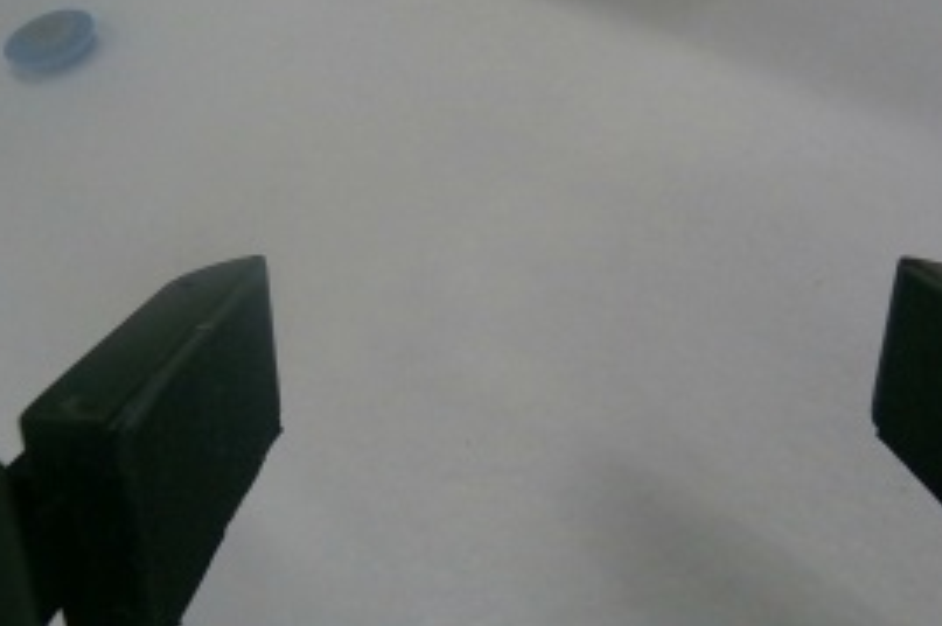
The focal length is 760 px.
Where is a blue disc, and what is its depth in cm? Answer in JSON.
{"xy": [50, 40], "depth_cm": 25.0}
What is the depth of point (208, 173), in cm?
21.1
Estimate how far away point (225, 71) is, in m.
0.237
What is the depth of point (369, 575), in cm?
14.3
